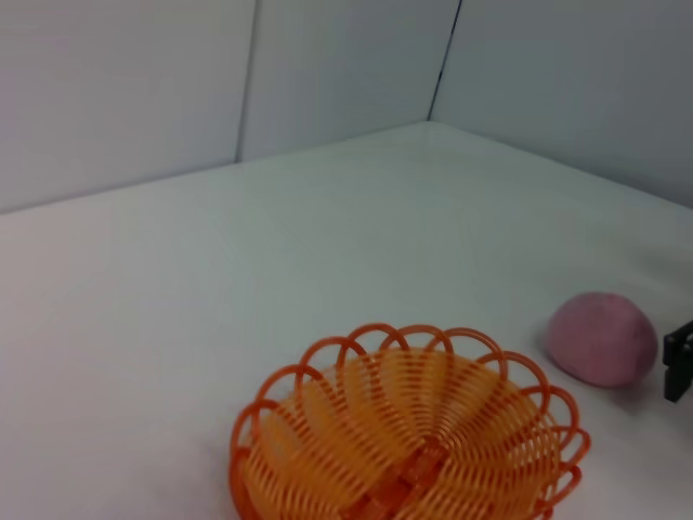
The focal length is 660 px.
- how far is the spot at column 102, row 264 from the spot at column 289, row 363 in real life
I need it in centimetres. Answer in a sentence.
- A straight line from the spot at column 289, row 363 to the spot at column 102, row 264 would be 14.0 centimetres long.
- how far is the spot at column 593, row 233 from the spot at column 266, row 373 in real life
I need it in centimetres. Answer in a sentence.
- A straight line from the spot at column 266, row 373 to the spot at column 593, row 233 would be 40.1 centimetres long.
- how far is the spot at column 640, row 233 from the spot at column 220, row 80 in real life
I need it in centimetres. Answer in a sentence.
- A straight line from the spot at column 220, row 80 to the spot at column 640, row 233 would be 42.1 centimetres long.
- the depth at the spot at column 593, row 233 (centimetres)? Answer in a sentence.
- The spot at column 593, row 233 is at a depth of 62.2 centimetres.
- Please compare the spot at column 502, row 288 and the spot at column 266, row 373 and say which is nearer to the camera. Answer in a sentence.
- Comparing how far the spot at column 502, row 288 and the spot at column 266, row 373 are from the camera, the nearer is the spot at column 266, row 373.
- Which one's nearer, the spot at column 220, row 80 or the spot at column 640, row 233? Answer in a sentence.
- When the spot at column 220, row 80 and the spot at column 640, row 233 are compared by distance to the camera, the closer is the spot at column 220, row 80.
